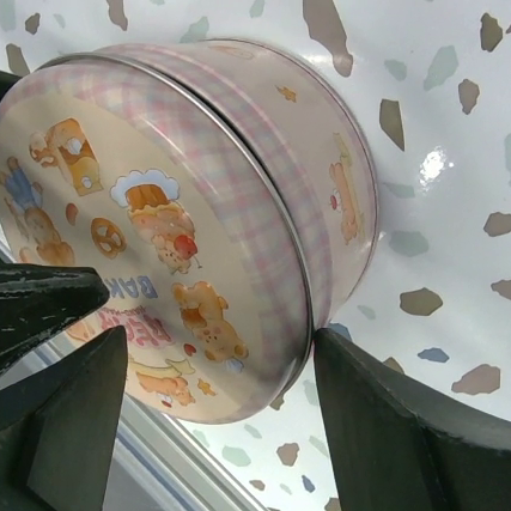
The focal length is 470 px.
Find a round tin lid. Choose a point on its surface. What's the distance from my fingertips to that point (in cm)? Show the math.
Where the fingertips would meet: pixel (219, 339), depth ≈ 14.9 cm
Round tin lid: pixel (116, 178), depth ≈ 12.9 cm
Ahead = object depth - fingertip depth = 12.9 - 14.9 = -2.0 cm
Right of the fingertips ≈ -2.8 cm
Down from the fingertips ≈ -4.6 cm
Straight-line distance = √(ahead² + right² + down²) = √((-2.0)² + (-2.8)² + (-4.6)²) = 5.7 cm
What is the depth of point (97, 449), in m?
0.114
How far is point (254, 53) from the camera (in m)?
0.159
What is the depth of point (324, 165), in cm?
14.0
